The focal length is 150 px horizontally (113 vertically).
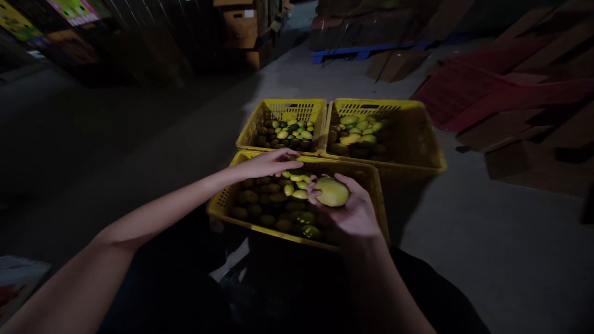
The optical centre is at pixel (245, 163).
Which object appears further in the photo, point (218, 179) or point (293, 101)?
point (293, 101)

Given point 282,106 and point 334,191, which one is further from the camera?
point 282,106

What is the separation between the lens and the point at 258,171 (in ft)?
0.77

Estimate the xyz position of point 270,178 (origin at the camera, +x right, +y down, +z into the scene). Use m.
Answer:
(0.110, 0.090, 0.660)

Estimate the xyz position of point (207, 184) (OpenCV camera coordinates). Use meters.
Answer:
(-0.059, 0.042, 0.224)

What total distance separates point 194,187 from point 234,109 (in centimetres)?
152.2

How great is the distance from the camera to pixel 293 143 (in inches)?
33.94

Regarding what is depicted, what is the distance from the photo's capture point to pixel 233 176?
0.755ft

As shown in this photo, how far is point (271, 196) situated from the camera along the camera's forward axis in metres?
0.63

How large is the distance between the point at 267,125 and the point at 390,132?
2.077 feet

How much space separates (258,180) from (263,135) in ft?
1.36

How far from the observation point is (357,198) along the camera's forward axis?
0.711 feet

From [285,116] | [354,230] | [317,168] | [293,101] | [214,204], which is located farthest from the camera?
[285,116]

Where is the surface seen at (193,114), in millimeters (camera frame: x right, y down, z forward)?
(-565, -693, 1570)

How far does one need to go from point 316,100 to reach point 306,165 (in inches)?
20.50

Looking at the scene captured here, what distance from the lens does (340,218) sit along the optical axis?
20.6 centimetres

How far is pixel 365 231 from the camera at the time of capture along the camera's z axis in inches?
7.38

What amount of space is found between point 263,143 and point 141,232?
2.629 ft

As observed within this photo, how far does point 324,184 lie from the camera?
0.25 metres

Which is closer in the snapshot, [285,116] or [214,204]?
[214,204]

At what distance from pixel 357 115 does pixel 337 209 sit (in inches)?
33.57

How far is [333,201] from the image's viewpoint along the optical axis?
0.23m

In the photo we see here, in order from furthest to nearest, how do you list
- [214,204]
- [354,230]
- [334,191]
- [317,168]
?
[317,168], [214,204], [334,191], [354,230]
